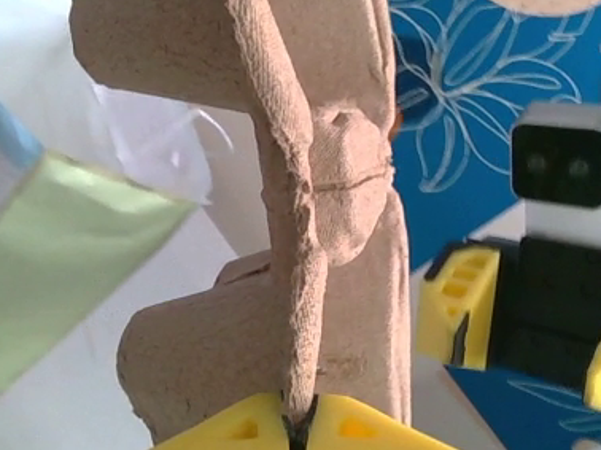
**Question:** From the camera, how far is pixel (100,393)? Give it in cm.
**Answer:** 56.2 centimetres

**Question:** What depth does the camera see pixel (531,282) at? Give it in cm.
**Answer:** 29.9 centimetres

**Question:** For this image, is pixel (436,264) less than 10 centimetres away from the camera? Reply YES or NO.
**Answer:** NO

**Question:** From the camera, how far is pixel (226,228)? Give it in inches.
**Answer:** 36.2 inches

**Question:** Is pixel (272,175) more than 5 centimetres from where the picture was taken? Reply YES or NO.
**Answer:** YES

